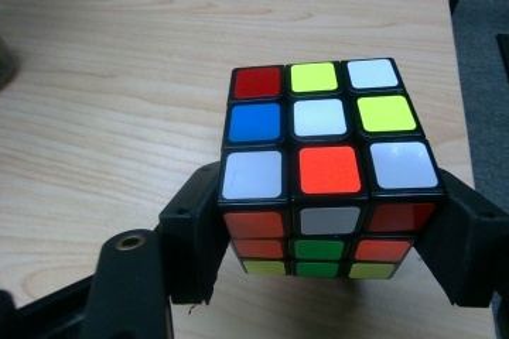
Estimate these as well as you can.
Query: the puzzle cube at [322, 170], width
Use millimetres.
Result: About 53 millimetres.
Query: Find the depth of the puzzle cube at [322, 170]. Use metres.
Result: About 0.075 metres.
